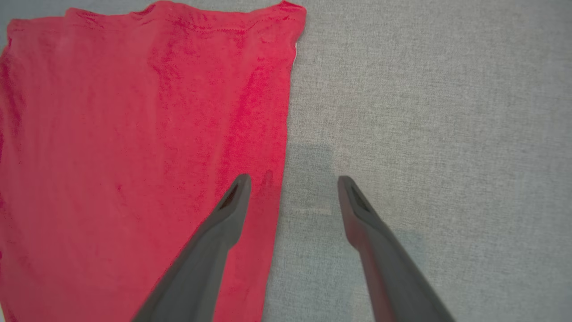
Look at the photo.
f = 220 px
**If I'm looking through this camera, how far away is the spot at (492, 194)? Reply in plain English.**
15.9 cm or so.

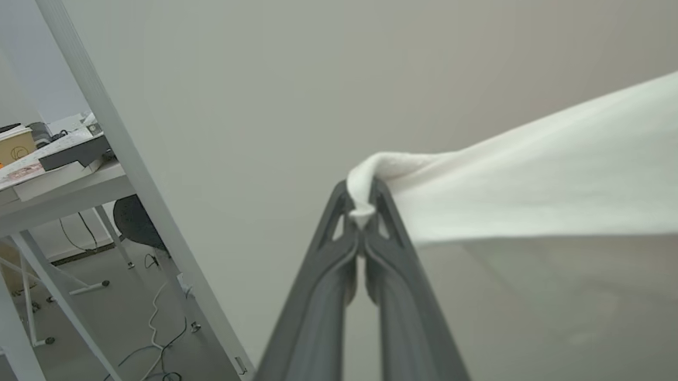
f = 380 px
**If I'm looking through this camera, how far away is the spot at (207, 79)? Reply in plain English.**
36.2 cm or so.

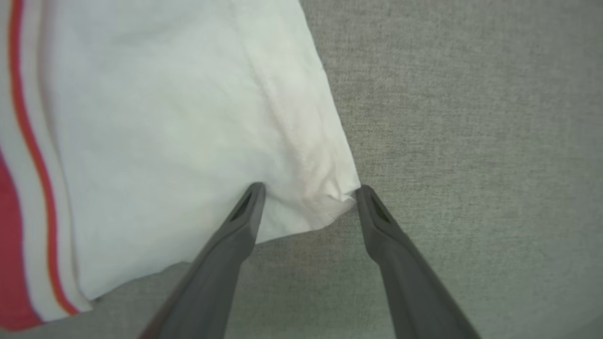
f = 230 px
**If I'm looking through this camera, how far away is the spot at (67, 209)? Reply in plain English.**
9.0 cm or so.

